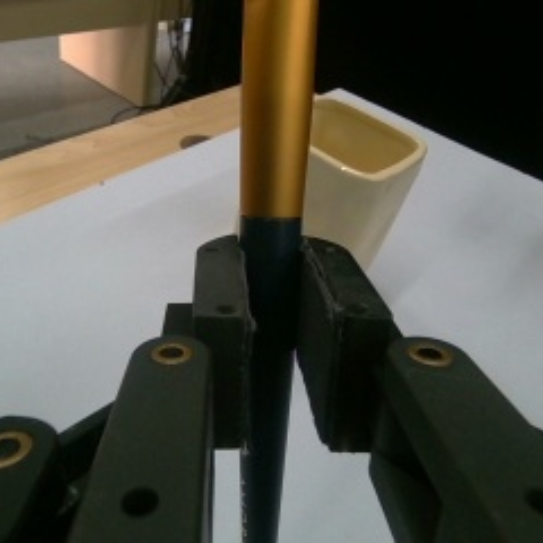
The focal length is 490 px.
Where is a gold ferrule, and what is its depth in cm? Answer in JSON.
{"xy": [295, 32], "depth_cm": 8.6}
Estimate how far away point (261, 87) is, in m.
0.09
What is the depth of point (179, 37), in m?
1.90
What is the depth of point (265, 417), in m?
0.11
